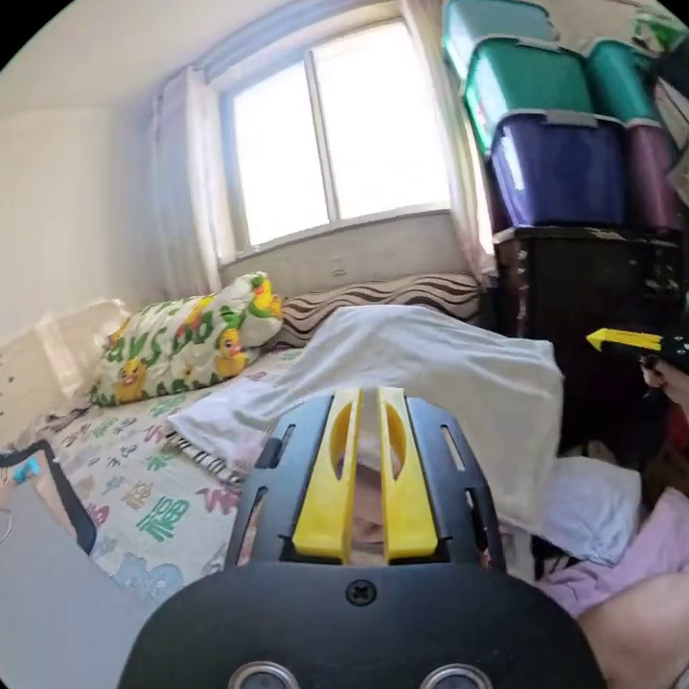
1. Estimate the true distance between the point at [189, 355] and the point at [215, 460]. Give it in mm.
Roughly 792 mm.
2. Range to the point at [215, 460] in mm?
Roughly 520 mm.
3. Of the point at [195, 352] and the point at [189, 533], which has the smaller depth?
The point at [189, 533].
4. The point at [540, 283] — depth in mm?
Roughly 678 mm.
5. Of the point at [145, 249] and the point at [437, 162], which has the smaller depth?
The point at [437, 162].
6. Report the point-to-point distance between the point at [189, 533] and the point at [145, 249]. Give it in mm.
Roughly 2753 mm.
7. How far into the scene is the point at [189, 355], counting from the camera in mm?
Roughly 1148 mm.
